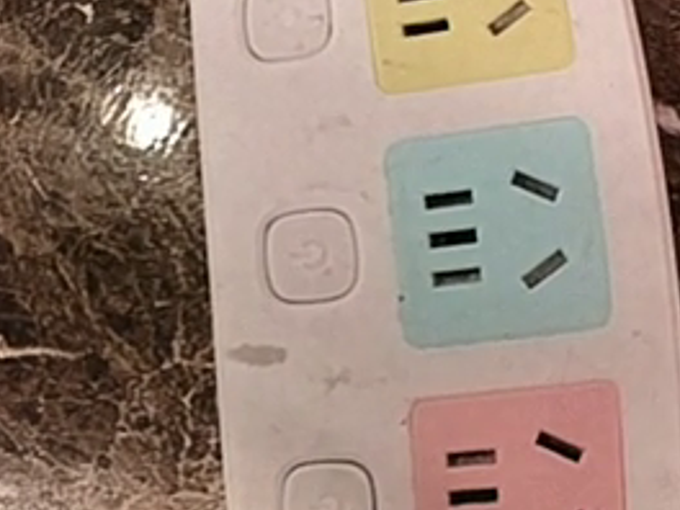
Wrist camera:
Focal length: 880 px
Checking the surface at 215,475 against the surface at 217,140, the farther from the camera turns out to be the surface at 215,475.
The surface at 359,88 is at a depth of 14.6 cm.
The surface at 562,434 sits 13.6 cm from the camera.
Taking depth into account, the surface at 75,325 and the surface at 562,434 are 10.6 cm apart.
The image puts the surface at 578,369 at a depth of 13.6 cm.
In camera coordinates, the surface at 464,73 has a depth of 14.3 cm.
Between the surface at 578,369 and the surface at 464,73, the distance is 5.1 cm.
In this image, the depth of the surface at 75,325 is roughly 18.5 cm.
